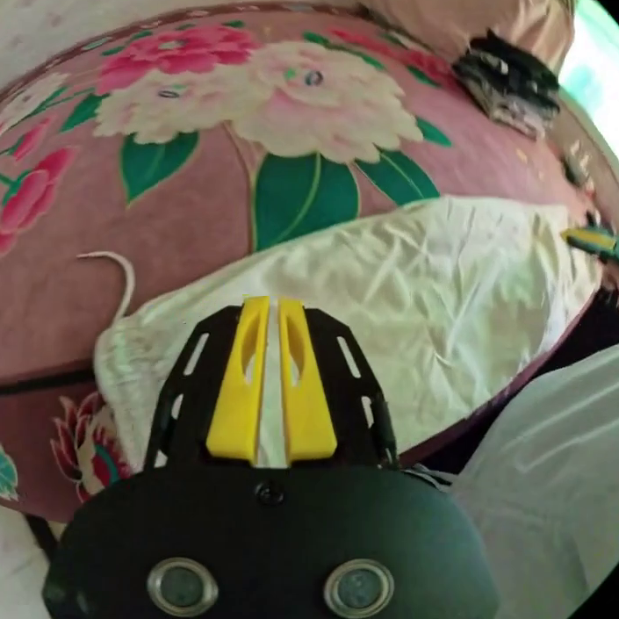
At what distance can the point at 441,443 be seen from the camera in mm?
270

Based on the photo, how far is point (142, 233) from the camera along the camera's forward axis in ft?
0.818

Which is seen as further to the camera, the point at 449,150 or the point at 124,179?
the point at 449,150

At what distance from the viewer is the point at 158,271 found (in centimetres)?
24.1

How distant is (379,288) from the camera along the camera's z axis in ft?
0.850

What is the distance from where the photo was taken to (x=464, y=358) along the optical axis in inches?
10.51

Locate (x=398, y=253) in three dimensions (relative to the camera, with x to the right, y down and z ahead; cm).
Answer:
(10.2, -6.3, 27.1)

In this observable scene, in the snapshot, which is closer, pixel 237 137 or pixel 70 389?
pixel 70 389

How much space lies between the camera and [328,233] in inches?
10.36

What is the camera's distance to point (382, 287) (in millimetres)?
260

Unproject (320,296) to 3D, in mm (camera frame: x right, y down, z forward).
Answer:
(11, -13, 243)

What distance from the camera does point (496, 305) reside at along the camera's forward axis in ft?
1.002

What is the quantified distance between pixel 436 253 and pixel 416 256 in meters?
0.037

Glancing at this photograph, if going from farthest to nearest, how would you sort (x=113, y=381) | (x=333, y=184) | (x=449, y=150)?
1. (x=449, y=150)
2. (x=333, y=184)
3. (x=113, y=381)

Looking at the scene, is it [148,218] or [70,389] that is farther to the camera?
[148,218]

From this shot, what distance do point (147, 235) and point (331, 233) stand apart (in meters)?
0.220

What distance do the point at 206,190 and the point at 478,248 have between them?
393 millimetres

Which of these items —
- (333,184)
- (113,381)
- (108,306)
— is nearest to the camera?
(113,381)

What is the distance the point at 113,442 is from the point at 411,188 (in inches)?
20.47

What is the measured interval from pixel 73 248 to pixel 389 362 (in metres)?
0.415

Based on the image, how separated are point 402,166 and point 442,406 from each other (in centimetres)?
36.1

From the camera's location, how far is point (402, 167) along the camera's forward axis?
0.362 meters

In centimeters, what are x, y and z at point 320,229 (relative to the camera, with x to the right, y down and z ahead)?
(1.5, -9.6, 29.2)
